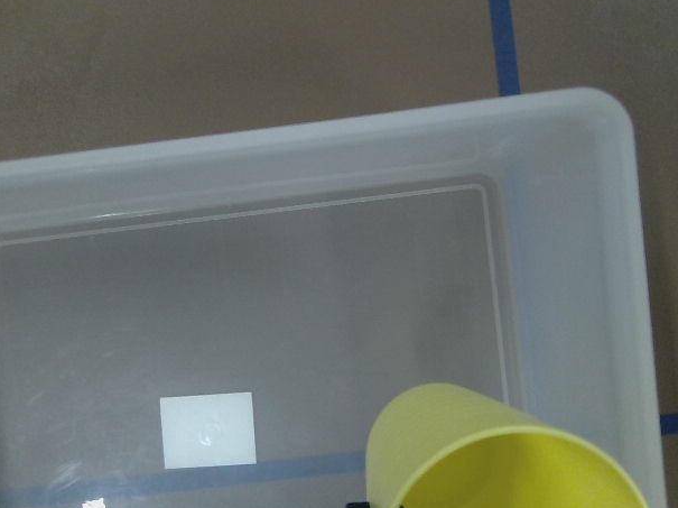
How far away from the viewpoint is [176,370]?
0.251m

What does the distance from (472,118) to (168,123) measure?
0.156 meters

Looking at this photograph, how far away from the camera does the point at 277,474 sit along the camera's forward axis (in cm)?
25.2

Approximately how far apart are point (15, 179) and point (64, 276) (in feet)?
0.357

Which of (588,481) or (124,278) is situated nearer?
(588,481)

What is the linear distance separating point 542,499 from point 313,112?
0.189 metres

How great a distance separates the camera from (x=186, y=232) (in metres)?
0.250

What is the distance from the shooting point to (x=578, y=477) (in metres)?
0.178

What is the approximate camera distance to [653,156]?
0.818 feet

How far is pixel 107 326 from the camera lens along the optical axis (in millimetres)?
251

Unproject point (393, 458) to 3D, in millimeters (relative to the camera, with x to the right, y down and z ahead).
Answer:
(18, 65, 167)

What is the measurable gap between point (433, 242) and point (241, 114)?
0.110m

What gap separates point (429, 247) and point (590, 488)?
118 mm

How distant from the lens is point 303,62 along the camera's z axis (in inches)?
9.83

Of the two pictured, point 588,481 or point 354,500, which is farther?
point 354,500

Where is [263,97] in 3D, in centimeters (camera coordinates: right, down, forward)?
(-3.6, -7.5, 25.0)

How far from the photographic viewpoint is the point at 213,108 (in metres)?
0.250

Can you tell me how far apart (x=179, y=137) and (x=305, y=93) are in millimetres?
64

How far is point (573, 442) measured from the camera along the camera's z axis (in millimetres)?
175

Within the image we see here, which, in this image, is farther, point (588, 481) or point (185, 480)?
point (185, 480)

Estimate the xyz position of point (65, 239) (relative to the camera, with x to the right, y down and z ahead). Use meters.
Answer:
(-0.132, -0.007, 0.251)
